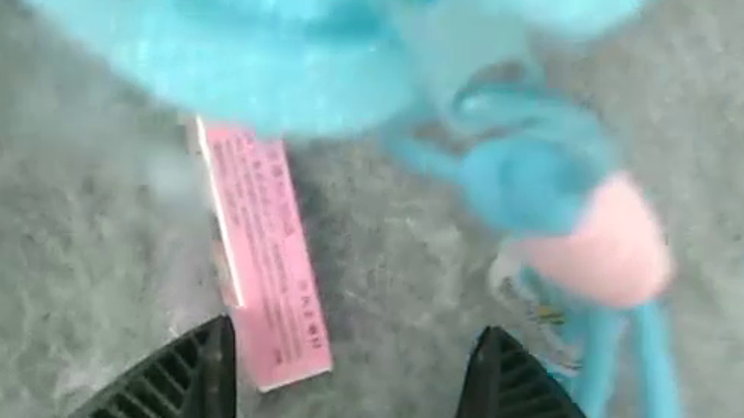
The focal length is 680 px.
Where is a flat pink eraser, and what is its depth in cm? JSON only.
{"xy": [264, 258], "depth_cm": 13.0}
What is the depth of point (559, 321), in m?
0.16
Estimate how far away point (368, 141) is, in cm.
14.9
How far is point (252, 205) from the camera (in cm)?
12.9
